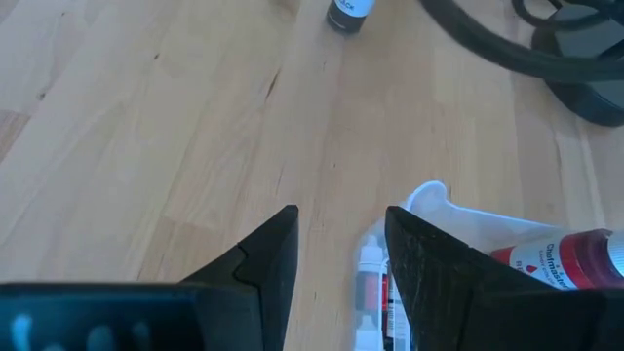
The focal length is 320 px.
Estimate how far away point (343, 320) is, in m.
0.202
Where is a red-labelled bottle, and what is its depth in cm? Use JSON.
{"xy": [575, 261], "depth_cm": 18.3}
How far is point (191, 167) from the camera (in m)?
0.211
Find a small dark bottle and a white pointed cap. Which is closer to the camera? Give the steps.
Small dark bottle: pixel (345, 15), depth ≈ 27.9 cm
White pointed cap: pixel (616, 239), depth ≈ 16.8 cm
Compare the depths: 16.8 < 27.9
Closer to the camera: white pointed cap
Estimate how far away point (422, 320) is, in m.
0.081
